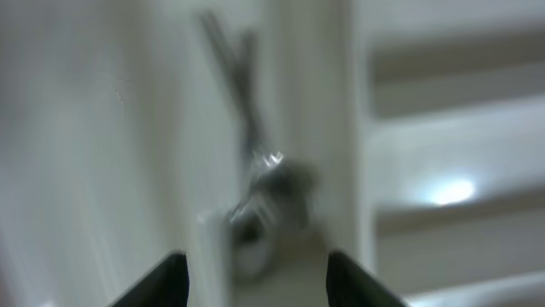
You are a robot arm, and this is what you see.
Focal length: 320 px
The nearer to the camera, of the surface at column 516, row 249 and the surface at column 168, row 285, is the surface at column 168, row 285.
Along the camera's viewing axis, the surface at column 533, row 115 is 8.1 inches out.
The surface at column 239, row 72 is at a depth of 7.0 inches.
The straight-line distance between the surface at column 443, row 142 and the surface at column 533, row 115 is 2.4 inches.
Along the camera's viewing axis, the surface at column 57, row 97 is 6.5 inches out.
